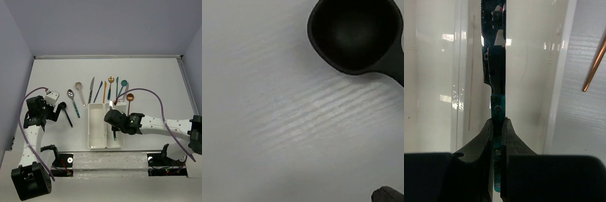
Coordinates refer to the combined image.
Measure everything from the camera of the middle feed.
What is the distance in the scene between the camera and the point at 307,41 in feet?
0.77

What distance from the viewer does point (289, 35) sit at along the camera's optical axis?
0.24 m

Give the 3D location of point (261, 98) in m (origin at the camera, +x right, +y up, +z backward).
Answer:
(-0.026, 0.001, -0.239)

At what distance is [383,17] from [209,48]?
0.11m

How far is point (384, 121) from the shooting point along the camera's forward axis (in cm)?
22.2

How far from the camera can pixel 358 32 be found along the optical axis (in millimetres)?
219

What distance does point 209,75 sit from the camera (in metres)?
0.25

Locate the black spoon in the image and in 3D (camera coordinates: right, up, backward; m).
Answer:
(355, 25), at (0.029, 0.041, -0.219)

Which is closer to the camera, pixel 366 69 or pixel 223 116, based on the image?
pixel 366 69

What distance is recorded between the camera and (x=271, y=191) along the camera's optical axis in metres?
0.23

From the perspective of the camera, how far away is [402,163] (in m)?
0.22

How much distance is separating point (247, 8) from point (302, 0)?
1.37 inches

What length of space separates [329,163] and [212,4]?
0.13 meters

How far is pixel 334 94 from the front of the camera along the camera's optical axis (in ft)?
0.75

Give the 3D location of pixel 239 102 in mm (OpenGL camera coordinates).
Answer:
(-41, -2, -242)

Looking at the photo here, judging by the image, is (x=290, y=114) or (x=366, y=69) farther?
(x=290, y=114)

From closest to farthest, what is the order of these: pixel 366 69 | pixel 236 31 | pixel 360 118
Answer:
pixel 366 69, pixel 360 118, pixel 236 31
